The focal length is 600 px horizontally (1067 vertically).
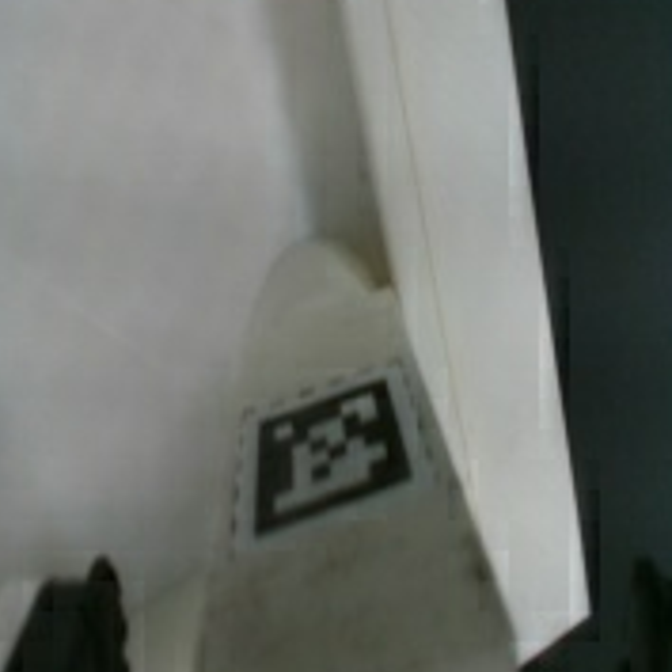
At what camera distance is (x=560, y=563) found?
0.436ft

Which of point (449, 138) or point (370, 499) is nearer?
point (370, 499)

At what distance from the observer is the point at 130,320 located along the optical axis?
140 millimetres

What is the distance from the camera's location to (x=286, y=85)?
13.5 centimetres

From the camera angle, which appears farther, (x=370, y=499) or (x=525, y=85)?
(x=525, y=85)

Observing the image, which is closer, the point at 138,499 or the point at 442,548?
the point at 442,548

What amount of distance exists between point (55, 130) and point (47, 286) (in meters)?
0.020

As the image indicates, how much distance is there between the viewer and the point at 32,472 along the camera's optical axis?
0.144m

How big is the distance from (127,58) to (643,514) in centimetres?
14.7

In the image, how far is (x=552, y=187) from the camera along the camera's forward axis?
147 millimetres

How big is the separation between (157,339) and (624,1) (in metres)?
0.119

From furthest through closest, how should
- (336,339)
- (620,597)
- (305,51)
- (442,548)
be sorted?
(620,597) → (305,51) → (336,339) → (442,548)

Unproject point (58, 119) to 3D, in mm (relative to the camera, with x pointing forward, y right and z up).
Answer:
(132, -61, 27)

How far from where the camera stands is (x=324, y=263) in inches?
5.10

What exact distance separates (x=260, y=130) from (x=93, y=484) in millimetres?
63

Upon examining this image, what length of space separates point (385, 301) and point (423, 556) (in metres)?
0.053

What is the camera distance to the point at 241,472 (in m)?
0.085

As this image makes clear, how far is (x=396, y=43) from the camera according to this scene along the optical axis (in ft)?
0.361

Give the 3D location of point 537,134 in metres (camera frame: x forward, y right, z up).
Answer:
(0.144, 0.048, 0.027)

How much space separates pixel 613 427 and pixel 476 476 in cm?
5.4

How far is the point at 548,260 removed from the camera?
15.0cm

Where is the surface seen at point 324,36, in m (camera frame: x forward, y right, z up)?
(0.133, -0.003, 0.038)

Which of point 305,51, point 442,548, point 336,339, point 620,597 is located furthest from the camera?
point 620,597
